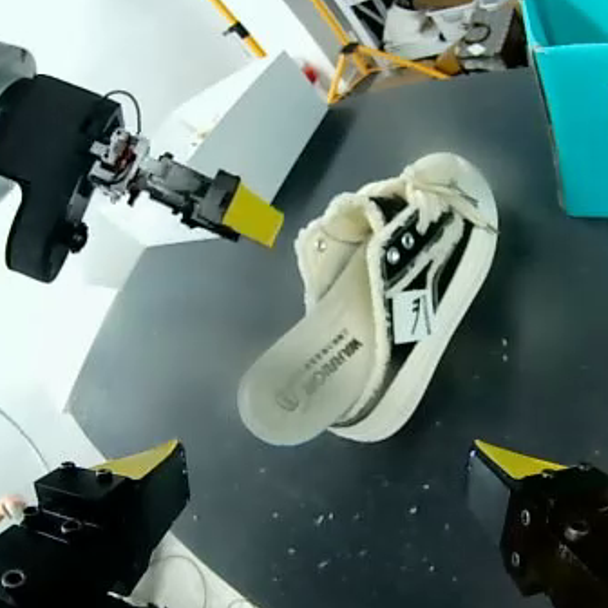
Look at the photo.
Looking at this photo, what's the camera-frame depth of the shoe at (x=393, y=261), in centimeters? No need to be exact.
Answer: 24 centimeters
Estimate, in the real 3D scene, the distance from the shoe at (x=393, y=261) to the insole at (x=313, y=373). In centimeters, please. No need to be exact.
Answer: 9 centimeters
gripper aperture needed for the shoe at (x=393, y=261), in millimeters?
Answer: 120 millimeters
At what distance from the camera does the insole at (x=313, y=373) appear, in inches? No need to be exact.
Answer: 10 inches
